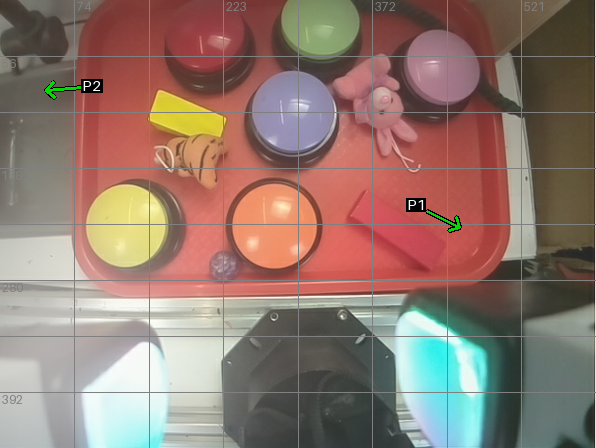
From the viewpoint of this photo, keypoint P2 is 0.299m away.
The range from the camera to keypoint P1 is 0.293m.
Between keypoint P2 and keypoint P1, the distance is 0.444m.
